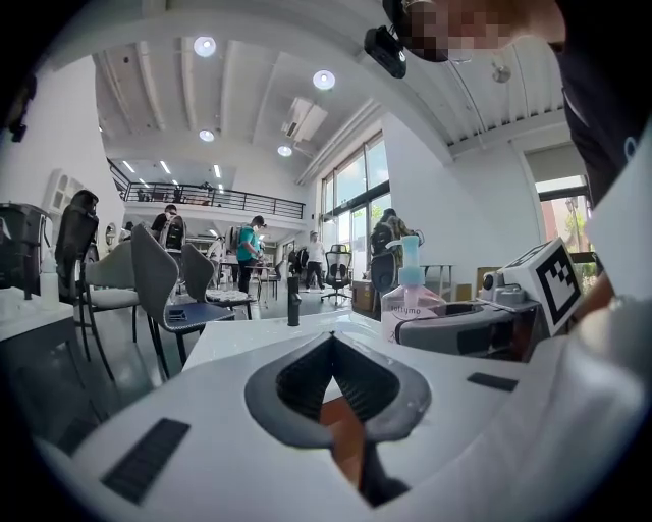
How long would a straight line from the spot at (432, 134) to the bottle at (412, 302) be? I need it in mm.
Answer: roughly 2335 millimeters
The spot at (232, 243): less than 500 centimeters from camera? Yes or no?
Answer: yes
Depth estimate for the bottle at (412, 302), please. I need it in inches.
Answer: roughly 5.2 inches
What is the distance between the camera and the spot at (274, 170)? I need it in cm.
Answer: roughly 594.6 centimeters
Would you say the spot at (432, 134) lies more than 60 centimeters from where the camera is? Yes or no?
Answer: yes
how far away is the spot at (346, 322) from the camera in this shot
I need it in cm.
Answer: roughly 56.8 centimeters
